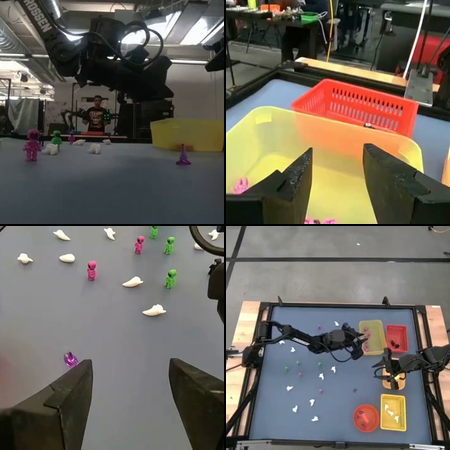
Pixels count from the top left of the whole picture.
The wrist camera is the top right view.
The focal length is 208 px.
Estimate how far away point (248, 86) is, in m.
0.414
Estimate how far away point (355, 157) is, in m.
0.245
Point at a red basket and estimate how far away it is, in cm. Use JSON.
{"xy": [354, 105], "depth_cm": 34.5}
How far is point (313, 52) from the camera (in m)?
2.006
